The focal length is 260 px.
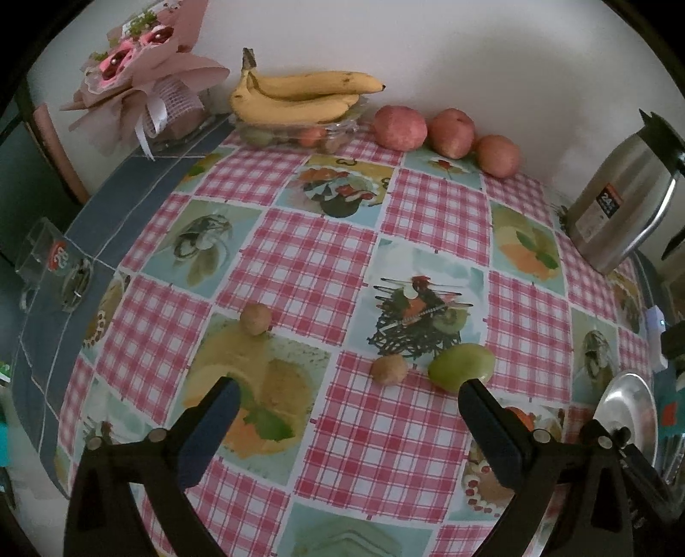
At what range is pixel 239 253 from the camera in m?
0.240

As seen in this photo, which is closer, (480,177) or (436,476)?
(436,476)

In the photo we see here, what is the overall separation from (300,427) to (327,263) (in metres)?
0.142

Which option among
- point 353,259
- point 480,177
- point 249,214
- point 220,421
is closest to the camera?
point 220,421

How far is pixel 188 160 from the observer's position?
31.5 centimetres

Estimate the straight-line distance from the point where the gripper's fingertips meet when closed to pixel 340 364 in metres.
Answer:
0.070

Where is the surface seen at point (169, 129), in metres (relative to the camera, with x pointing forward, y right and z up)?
(0.304, -0.308, 0.298)

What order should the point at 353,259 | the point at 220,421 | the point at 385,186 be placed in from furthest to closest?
1. the point at 385,186
2. the point at 353,259
3. the point at 220,421

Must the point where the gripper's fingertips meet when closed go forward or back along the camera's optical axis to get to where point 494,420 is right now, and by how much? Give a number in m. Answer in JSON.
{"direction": "back", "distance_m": 0.059}

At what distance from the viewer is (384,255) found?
24.3 centimetres

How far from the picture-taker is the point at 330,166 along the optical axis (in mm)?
299

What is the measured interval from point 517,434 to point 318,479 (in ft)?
0.491

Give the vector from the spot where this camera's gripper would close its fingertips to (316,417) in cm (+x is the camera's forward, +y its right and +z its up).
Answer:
(5.0, -2.2, -5.1)

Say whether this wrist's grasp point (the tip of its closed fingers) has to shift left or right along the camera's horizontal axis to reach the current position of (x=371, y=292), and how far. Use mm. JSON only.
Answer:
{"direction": "right", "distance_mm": 21}

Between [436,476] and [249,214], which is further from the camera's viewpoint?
[249,214]

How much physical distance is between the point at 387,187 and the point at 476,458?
288mm

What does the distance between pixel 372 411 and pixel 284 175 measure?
10.78 inches

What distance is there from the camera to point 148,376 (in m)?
0.182

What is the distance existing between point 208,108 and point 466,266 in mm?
538

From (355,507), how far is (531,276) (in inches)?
11.10

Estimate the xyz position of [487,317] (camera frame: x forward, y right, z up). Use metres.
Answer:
(0.219, 0.131, -0.015)

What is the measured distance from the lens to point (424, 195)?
27.9 cm

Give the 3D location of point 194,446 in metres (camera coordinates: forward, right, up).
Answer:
(0.063, -0.048, -0.045)

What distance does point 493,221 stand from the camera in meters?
0.269

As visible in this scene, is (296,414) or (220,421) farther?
(296,414)

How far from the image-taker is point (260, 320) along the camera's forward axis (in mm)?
192

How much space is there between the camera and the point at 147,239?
9.70 inches
